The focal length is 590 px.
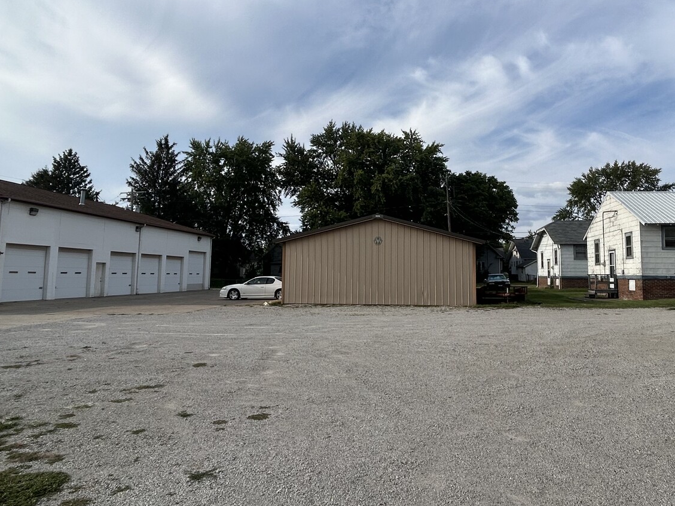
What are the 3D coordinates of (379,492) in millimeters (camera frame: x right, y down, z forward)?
(310, 1655, 4148)

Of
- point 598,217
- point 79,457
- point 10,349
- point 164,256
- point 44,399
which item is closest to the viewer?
point 79,457

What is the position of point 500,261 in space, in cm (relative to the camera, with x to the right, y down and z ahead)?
(1785, 86, 6245)

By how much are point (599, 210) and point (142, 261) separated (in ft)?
87.1

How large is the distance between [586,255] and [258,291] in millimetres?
21364

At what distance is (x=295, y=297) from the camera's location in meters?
25.5

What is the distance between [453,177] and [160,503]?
4873 cm

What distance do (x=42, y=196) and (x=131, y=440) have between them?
28.9m

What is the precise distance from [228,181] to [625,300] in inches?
1403

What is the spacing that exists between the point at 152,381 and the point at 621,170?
2186 inches

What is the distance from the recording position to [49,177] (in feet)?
212

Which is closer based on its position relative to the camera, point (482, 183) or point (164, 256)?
point (164, 256)

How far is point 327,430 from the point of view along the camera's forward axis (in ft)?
18.8

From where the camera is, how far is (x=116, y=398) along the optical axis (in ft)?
23.7

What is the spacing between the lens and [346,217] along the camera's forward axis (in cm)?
4555

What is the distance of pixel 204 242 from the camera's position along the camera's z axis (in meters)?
44.9

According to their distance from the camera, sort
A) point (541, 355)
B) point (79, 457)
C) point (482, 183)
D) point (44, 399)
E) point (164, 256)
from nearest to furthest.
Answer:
point (79, 457) < point (44, 399) < point (541, 355) < point (164, 256) < point (482, 183)

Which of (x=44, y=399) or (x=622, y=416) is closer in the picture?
(x=622, y=416)

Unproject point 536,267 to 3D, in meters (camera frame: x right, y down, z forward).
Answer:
(19.21, 1.34, 54.71)

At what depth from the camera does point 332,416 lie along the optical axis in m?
6.22

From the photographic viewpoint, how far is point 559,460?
4665mm

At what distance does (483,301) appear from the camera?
2514cm
